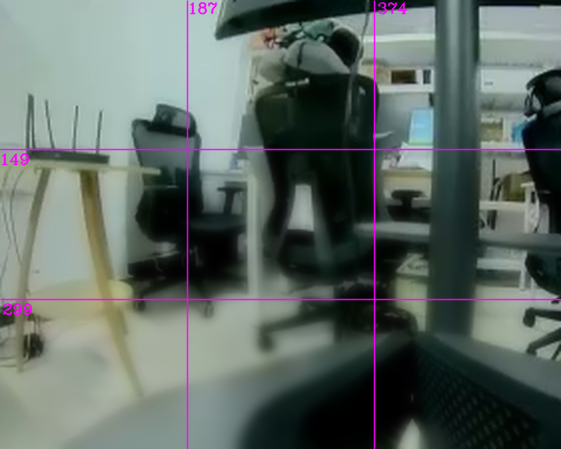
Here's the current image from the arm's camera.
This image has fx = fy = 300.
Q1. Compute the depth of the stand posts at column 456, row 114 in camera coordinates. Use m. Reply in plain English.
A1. From where the picture was taken, the stand posts at column 456, row 114 is about 0.23 m away.

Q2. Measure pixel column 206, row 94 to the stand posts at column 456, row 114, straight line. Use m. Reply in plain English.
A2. The actual distance between pixel column 206, row 94 and the stand posts at column 456, row 114 is close to 2.37 m.

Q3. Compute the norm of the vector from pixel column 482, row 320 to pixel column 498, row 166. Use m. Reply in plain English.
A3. The Euclidean distance from pixel column 482, row 320 to pixel column 498, row 166 measures 1.40 m.

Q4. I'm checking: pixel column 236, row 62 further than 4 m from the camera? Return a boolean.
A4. False

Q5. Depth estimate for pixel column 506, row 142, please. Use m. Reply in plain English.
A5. Pixel column 506, row 142 lies at roughly 1.64 m from the camera.

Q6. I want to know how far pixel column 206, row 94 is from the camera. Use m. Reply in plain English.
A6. The camera is separated from pixel column 206, row 94 by 2.31 m.

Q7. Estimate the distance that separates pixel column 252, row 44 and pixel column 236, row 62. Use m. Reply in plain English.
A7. The direct distance between pixel column 252, row 44 and pixel column 236, row 62 works out to 0.23 m.

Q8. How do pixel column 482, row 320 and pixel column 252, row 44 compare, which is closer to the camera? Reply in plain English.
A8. When pixel column 482, row 320 and pixel column 252, row 44 are compared by distance to the camera, the closer is pixel column 482, row 320.

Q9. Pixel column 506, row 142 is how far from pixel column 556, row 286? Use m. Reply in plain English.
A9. Pixel column 556, row 286 and pixel column 506, row 142 sit about 1.34 m from each other.

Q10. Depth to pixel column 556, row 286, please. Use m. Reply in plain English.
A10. From where the picture was taken, pixel column 556, row 286 is about 0.76 m away.

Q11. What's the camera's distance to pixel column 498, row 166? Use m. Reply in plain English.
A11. Relative to the camera, pixel column 498, row 166 sits at a depth of 1.97 m.

